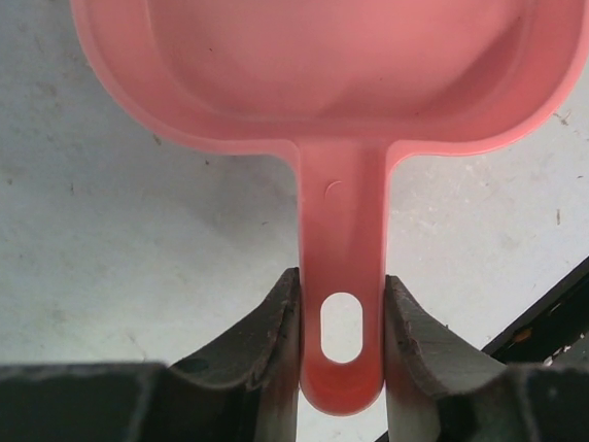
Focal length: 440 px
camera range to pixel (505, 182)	162 millimetres.
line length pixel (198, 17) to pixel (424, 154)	82 millimetres.
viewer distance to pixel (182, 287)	180 millimetres.
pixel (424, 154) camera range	123 millimetres.
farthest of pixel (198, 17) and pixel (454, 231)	Pixel (454, 231).
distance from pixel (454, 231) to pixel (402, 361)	100 millimetres.
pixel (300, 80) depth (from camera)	146 millimetres.
